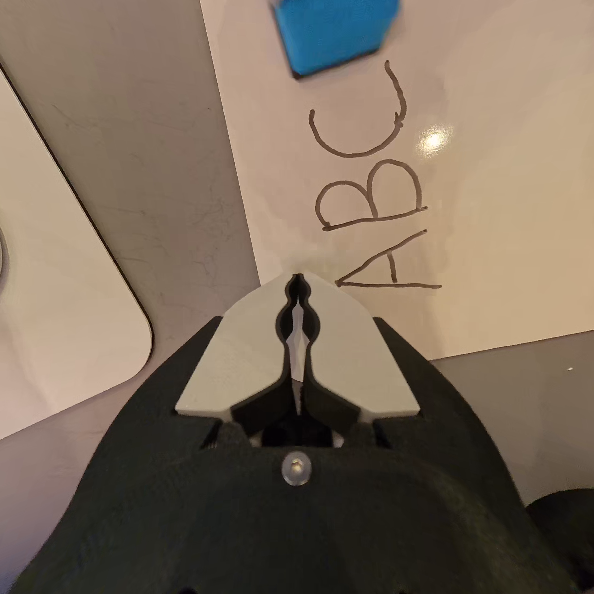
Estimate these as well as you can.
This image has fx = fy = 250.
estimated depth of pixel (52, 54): 0.126 meters
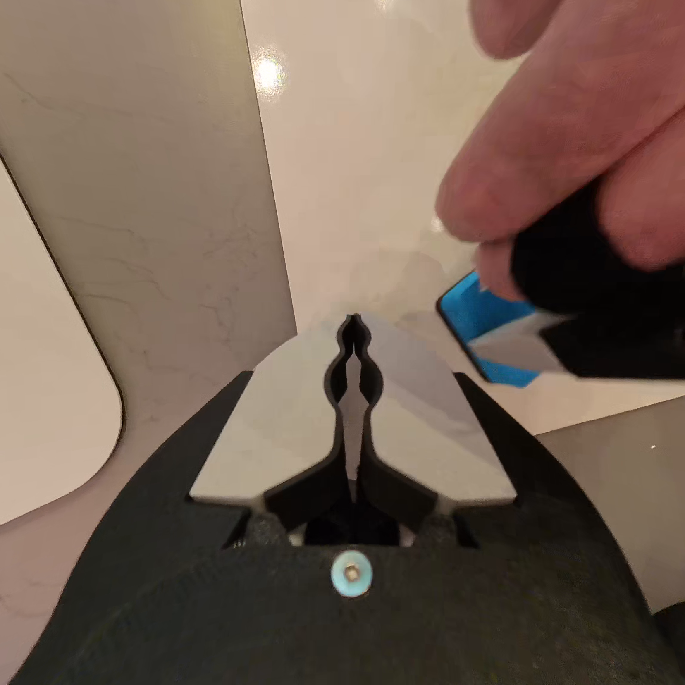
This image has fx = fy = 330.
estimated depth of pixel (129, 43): 0.133 meters
